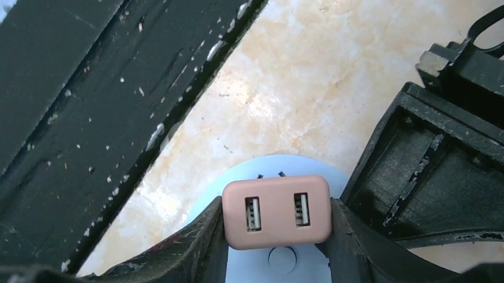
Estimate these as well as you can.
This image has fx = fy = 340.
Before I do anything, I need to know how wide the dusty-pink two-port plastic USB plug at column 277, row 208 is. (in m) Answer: 0.025
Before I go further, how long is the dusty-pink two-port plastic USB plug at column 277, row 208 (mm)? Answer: 40
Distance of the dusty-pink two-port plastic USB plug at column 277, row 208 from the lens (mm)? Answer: 124
